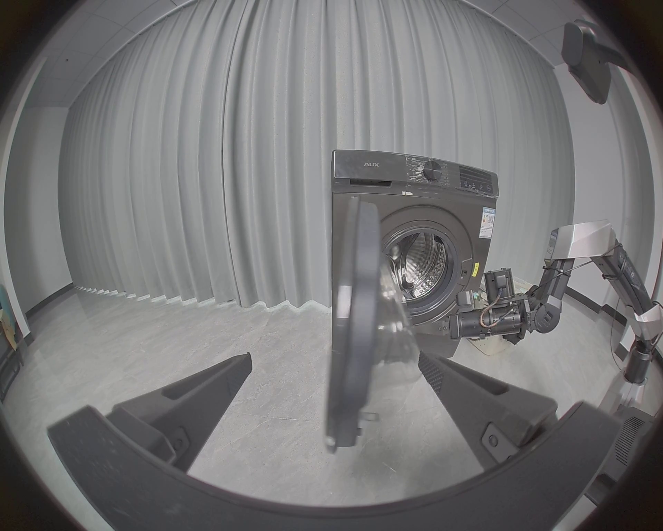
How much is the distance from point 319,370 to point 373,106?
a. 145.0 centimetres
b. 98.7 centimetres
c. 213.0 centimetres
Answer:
a
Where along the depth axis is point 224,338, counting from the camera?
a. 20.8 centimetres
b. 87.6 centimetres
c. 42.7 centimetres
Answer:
b
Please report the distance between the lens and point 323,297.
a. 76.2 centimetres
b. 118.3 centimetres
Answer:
b
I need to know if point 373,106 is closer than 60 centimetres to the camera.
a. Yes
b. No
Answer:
b
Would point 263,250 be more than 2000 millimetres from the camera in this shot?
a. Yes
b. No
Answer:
b
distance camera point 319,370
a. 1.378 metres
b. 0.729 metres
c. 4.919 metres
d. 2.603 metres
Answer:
b
